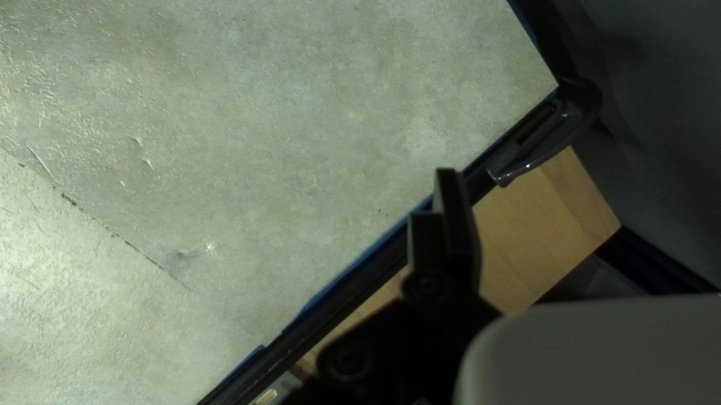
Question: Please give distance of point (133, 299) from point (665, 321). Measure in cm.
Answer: About 38.1 cm

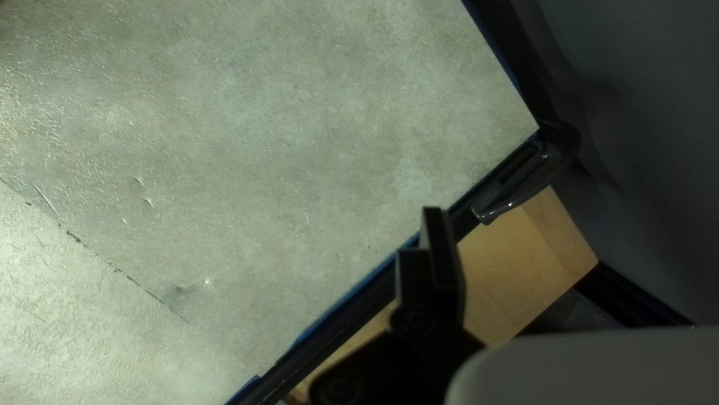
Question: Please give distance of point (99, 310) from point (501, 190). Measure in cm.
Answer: About 30.9 cm

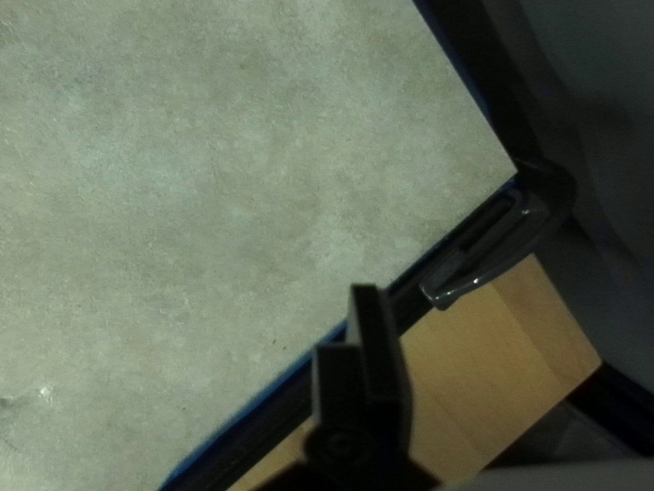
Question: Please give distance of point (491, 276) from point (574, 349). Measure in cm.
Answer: About 12.3 cm

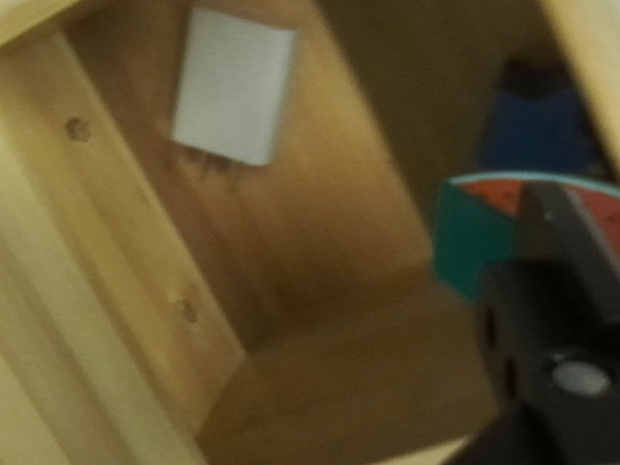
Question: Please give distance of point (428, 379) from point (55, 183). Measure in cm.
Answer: About 12.6 cm

